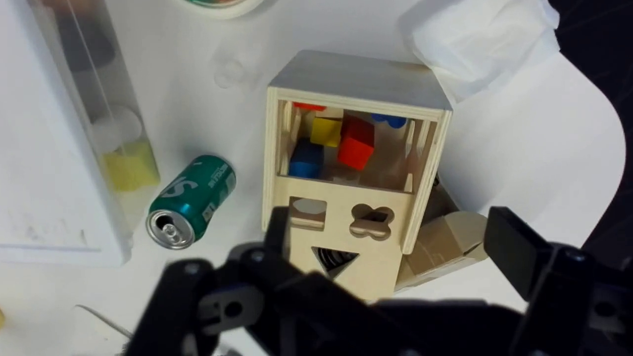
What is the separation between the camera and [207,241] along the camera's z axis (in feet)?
1.798

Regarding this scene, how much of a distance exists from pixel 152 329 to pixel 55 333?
840mm

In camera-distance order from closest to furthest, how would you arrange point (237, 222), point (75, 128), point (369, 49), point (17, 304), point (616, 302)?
point (616, 302), point (75, 128), point (369, 49), point (237, 222), point (17, 304)

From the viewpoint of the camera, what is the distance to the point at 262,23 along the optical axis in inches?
15.21

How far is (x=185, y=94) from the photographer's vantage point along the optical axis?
17.20 inches

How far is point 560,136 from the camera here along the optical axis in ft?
1.328

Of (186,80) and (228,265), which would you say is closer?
(228,265)

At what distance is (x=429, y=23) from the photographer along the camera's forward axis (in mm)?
350

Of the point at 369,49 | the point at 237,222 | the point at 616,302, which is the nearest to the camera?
the point at 616,302

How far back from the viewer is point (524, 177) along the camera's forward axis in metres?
0.432

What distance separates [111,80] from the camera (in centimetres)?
42.4

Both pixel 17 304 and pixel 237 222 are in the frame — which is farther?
pixel 17 304

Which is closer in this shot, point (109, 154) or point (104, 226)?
point (104, 226)

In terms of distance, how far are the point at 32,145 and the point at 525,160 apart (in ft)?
1.676

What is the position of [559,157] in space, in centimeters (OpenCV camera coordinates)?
(28.0, -2.3, 41.6)

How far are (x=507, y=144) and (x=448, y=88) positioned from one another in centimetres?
9.9

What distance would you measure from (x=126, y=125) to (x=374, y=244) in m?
0.332

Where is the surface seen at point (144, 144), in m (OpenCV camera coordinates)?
(-0.224, -0.044, 0.474)

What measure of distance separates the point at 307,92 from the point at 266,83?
0.512 feet

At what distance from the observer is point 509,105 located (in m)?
0.395

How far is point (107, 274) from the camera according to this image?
2.005 feet

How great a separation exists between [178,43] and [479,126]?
0.351 metres

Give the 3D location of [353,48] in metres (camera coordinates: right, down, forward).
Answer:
(0.039, -0.137, 0.387)
